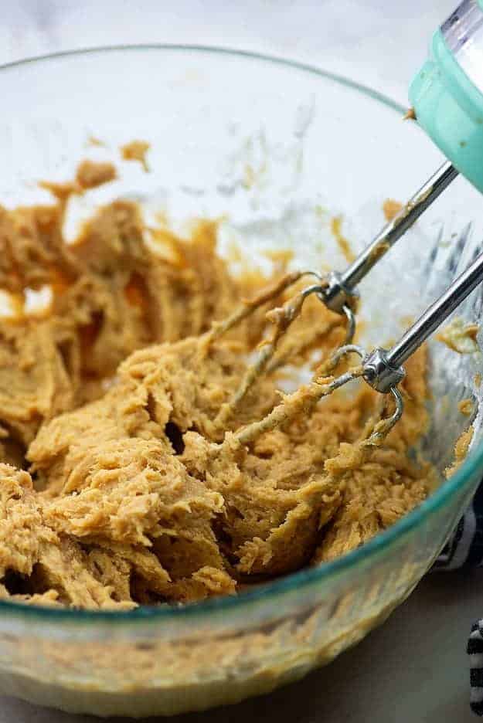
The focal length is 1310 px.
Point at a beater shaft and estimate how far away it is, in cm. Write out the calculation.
Location: (384, 240)
Endpoints: (325, 305), (452, 166)
Size in the image = √((452 - 325)² + (305 - 166)²) = 188 px
Physical size ≈ 7.5 cm
Distance from the camera = focal length · physical size / size in the image = 1310 · 7.5 / 188 = 52.3 cm
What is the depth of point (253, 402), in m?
0.553
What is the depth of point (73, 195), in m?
0.613
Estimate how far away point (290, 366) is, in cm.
59.8
